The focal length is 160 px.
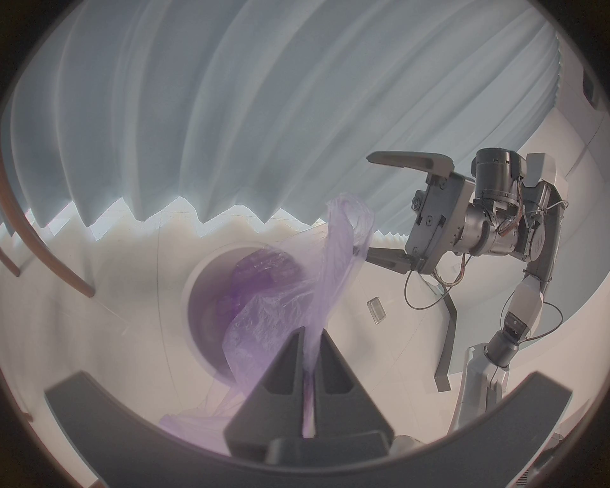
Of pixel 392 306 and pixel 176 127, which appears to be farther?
pixel 392 306

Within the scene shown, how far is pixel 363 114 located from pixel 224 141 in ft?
1.210

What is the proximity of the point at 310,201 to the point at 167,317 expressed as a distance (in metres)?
0.562

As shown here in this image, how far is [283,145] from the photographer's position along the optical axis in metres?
0.371

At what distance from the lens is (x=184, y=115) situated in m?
0.222

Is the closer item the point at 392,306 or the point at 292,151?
the point at 292,151

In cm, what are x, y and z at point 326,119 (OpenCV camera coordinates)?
(5.0, -28.8, 32.0)

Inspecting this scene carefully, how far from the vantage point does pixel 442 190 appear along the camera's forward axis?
126 millimetres

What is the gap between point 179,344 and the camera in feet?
0.871

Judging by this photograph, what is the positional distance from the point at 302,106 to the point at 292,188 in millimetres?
221

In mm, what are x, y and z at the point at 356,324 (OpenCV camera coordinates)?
(201, 311, 580)

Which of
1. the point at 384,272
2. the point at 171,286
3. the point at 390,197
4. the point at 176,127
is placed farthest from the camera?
the point at 384,272

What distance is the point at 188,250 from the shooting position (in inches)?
15.71

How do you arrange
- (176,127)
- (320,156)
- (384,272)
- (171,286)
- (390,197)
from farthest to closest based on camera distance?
(384,272), (390,197), (320,156), (171,286), (176,127)

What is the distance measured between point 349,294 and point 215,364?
23.21 inches

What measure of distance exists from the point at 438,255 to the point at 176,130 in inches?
18.61

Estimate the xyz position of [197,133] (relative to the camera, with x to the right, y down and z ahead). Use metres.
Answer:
(-0.222, -0.229, 0.264)

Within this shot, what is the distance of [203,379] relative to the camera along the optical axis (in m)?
0.250

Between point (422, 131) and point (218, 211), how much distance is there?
75.9 cm

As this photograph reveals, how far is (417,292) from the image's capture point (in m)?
1.069

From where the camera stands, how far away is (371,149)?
44.7 centimetres

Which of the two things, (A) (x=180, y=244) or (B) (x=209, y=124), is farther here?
(A) (x=180, y=244)

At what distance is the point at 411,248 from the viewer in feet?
0.566
